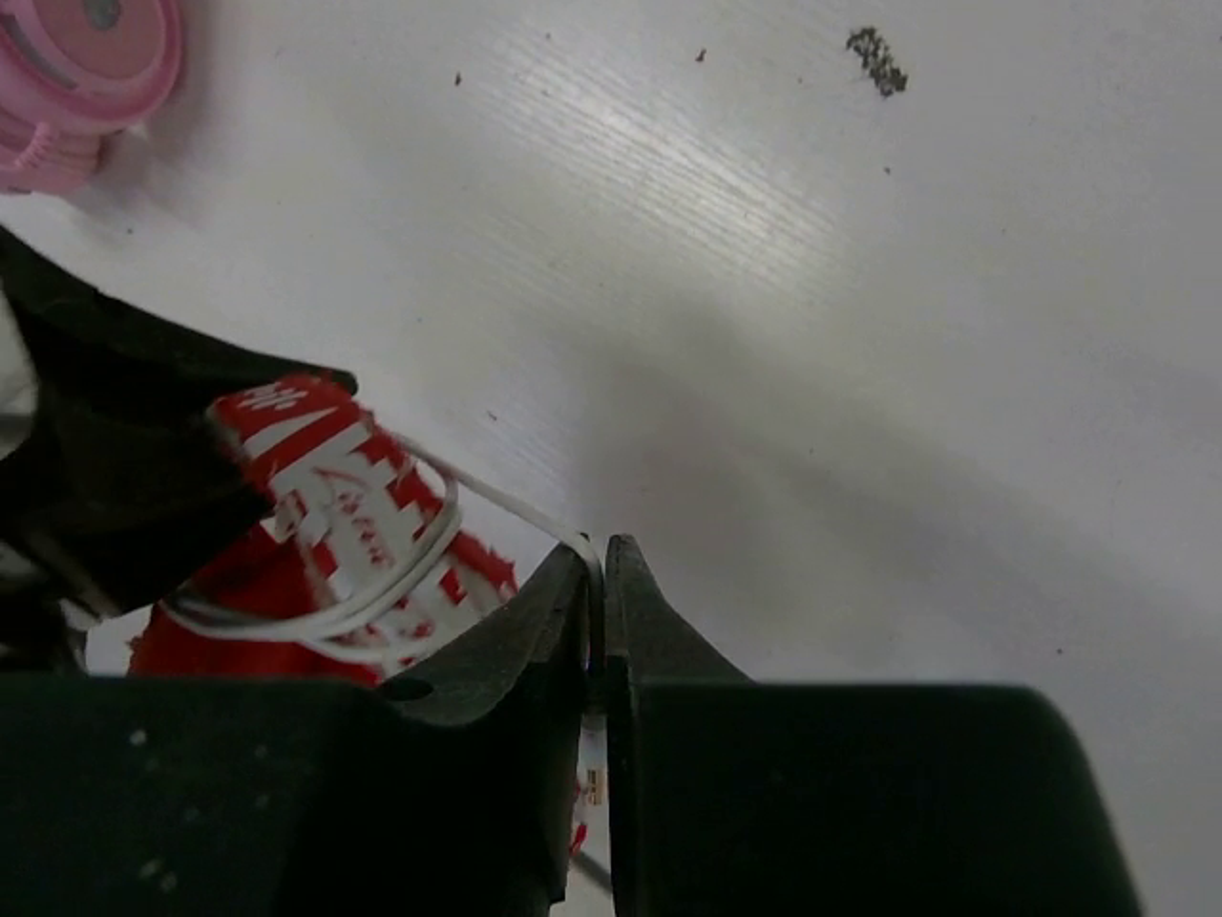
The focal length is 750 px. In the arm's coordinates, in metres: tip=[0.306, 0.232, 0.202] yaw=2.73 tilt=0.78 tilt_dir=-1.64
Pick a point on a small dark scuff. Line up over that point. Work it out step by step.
Small dark scuff: at (863, 42)
Where the gripper would land: (754, 436)
Gap right in the picture ≈ 0.040 m
Gap up in the picture ≈ 0.152 m
Picture right, in the arm's axes = (cos(yaw), sin(yaw)) = (cos(2.73), sin(2.73)) = (-0.916, 0.400)
Picture up, in the arm's axes = (-sin(yaw), cos(yaw)) = (-0.400, -0.916)
Move = gap right × picture right + gap up × picture up = 0.040 × (-0.916, 0.400) + 0.152 × (-0.400, -0.916) = (-0.097, -0.123) m
Goal = tip + move = (0.306, 0.232) + (-0.097, -0.123) = (0.209, 0.109) m
Length of the move = √((-0.097)² + (-0.123)²) = 0.157 m
Lined up before the move (within 0.02 m)? 0.157 ≥ 0.02, so no
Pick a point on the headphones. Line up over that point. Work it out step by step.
Headphones: at (90, 67)
Where the gripper would land: (754, 436)
Gap right in the picture ≈ -0.282 m
Gap up in the picture ≈ 0.159 m
Picture right, in the arm's axes = (cos(yaw), sin(yaw)) = (cos(2.73), sin(2.73)) = (-0.916, 0.400)
Picture up, in the arm's axes = (-sin(yaw), cos(yaw)) = (-0.400, -0.916)
Move = gap right × picture right + gap up × picture up = -0.282 × (-0.916, 0.400) + 0.159 × (-0.400, -0.916) = (0.195, -0.258) m
Goal = tip + move = (0.306, 0.232) + (0.195, -0.258) = (0.501, -0.026) m
Length of the move = √(0.195² + (-0.258)²) = 0.323 m
Lined up before the move (within 0.02 m)? 0.323 ≥ 0.02, so no
